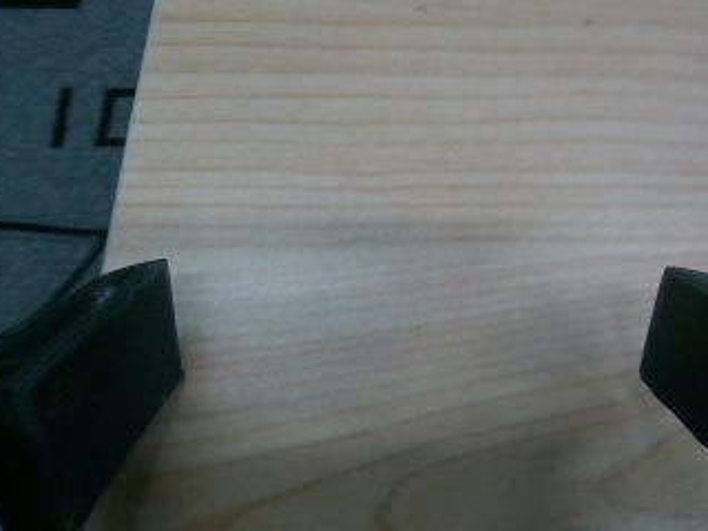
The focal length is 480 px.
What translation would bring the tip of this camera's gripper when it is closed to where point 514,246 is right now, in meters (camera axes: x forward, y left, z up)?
(0.003, -0.027, 0.012)

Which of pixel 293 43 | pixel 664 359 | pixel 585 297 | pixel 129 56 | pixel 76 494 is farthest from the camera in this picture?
pixel 129 56

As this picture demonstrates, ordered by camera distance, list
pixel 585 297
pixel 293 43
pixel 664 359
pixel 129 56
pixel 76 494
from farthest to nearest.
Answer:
pixel 129 56 > pixel 293 43 > pixel 585 297 > pixel 664 359 > pixel 76 494

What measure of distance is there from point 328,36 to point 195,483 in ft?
0.409

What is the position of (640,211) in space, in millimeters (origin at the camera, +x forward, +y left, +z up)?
(123, -75, 14)

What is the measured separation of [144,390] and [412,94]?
104 mm

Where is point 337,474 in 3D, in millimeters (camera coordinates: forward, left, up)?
(92, 3, -40)

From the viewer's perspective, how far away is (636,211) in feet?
0.402

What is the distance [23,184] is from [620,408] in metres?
0.983

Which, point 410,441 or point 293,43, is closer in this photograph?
point 410,441

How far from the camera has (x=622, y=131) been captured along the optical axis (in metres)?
0.134

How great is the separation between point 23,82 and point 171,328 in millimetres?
1111

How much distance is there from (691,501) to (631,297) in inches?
1.71

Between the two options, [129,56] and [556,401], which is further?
[129,56]

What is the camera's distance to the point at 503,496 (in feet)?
0.302

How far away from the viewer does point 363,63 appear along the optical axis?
5.54 inches

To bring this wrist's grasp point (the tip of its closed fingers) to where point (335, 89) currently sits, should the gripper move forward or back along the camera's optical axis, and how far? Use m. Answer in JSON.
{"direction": "forward", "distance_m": 0.022}

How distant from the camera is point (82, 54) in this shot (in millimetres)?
978

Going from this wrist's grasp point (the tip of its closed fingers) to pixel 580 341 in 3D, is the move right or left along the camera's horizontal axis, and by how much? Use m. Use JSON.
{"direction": "right", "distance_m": 0.039}

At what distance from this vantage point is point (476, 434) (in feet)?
0.318

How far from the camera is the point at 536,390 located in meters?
0.101

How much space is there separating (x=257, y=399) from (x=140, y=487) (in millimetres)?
26

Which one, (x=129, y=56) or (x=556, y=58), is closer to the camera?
(x=556, y=58)

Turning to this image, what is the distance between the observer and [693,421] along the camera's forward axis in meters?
0.078

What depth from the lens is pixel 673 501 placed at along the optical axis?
9.3cm

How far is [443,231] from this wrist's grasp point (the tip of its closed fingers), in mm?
19

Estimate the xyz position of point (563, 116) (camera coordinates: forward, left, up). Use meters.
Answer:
(0.136, -0.060, 0.043)
